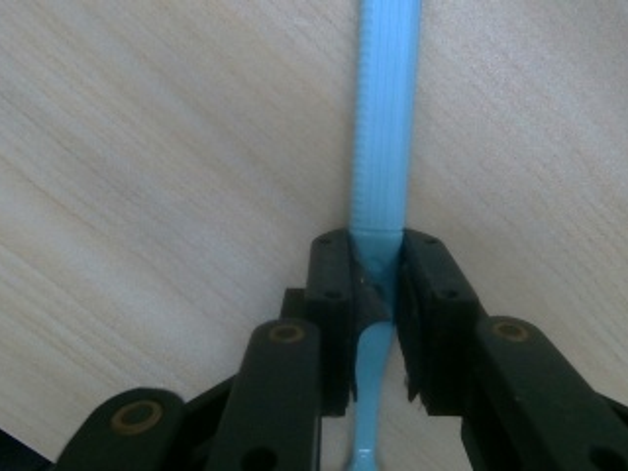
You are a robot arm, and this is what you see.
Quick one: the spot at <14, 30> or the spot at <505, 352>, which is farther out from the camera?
the spot at <14, 30>
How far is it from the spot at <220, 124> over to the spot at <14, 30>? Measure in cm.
5.1 centimeters
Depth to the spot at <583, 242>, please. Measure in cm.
10.9 centimeters
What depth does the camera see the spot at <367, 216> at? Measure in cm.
8.9 centimeters
